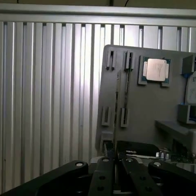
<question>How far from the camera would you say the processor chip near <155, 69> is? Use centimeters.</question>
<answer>Somewhere near 31.1 cm.</answer>
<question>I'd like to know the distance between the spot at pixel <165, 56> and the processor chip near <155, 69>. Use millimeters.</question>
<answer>39 mm or so.</answer>
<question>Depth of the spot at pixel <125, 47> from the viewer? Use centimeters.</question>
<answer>That's 32.6 cm.</answer>
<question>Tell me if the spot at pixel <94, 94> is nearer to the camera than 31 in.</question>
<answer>yes</answer>
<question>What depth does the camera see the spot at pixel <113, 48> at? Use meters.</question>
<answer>It's about 0.325 m away.</answer>
